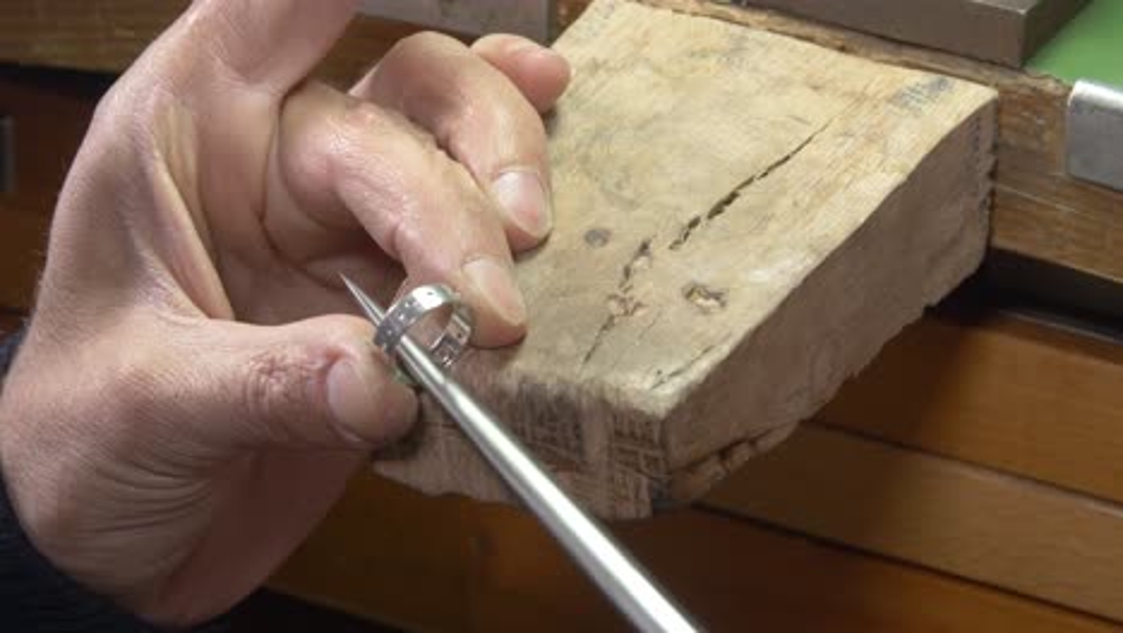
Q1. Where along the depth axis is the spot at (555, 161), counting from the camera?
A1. 790 mm.

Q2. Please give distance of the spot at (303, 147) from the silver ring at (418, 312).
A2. 95 mm.

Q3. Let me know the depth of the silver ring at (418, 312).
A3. 713 mm.

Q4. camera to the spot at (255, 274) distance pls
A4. 851 mm.

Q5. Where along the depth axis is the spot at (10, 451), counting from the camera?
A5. 893 mm.

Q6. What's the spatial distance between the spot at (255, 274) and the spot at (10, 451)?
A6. 97 mm.

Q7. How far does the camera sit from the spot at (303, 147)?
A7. 792 mm.

